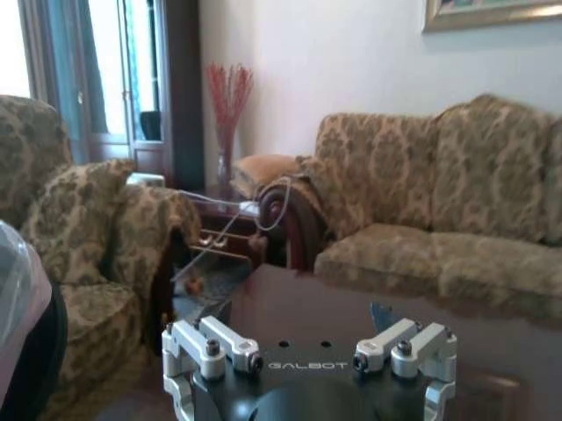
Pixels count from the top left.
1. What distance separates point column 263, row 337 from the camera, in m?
0.65 m
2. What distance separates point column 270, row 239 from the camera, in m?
1.49 m
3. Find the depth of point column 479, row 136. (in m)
1.61 m
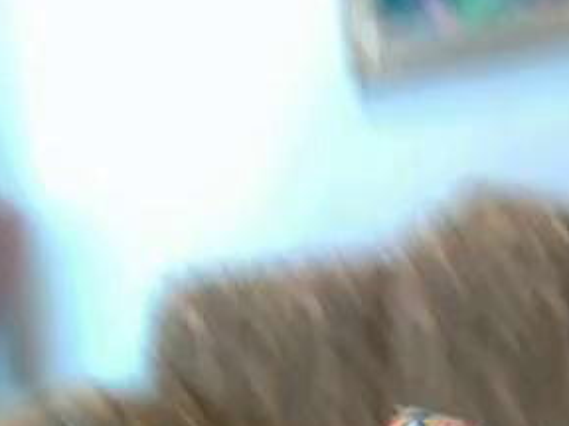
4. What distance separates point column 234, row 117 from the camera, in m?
2.28 m
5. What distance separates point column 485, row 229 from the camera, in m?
1.71 m
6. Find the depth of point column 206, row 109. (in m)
2.32 m
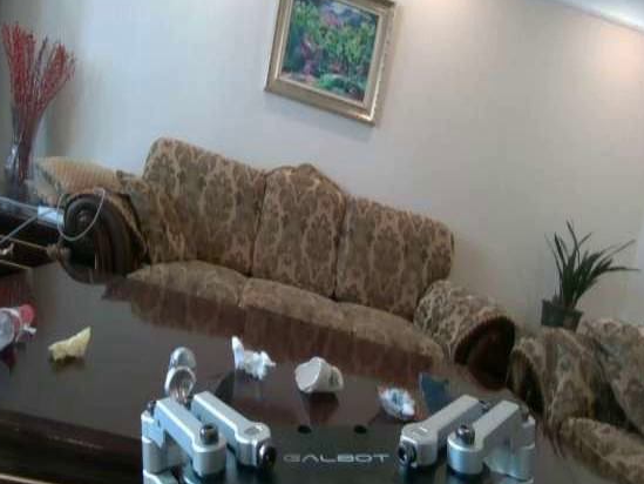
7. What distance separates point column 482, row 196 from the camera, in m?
2.91 m
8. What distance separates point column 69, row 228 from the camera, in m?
1.73 m
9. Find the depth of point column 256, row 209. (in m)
2.44 m
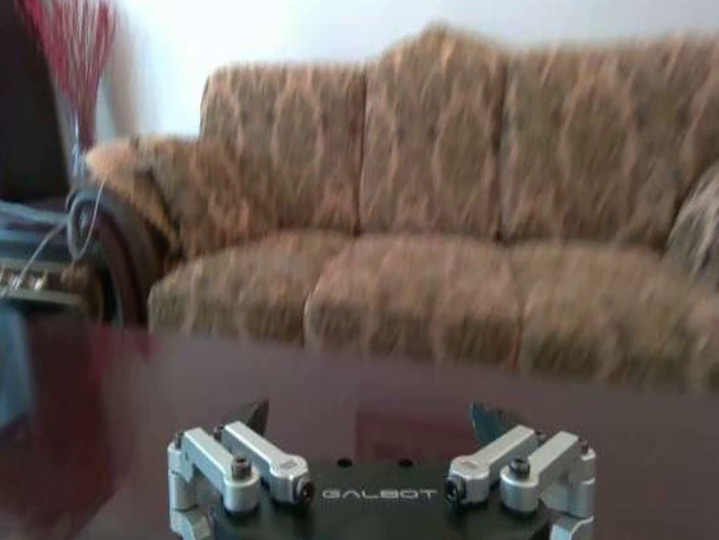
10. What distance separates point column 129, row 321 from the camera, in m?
1.36 m
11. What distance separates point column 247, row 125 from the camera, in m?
1.76 m
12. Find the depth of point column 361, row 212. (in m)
1.68 m
